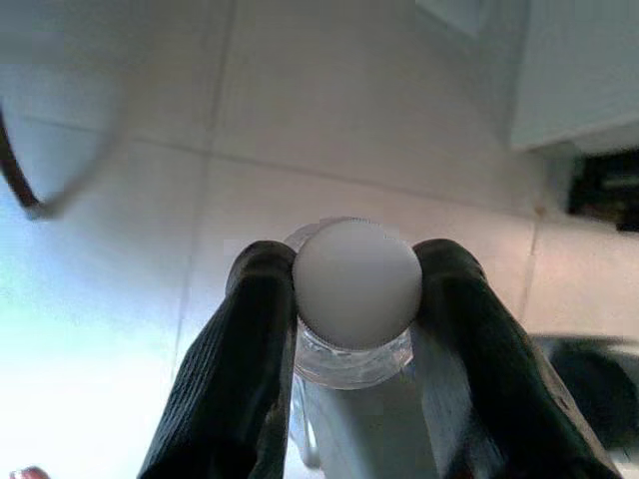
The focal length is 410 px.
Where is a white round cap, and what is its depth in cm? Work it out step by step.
Location: (355, 274)
Opposite edges: (356, 220), (356, 349)
Span in the image = 349 - 220 = 129 px
True span ≈ 2.8 cm
Distance = focal length * true span / span in the image = 410 * 2.8 / 129 = 8.9 cm
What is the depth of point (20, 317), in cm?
57.2
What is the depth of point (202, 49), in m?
0.595
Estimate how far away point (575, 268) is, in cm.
75.6
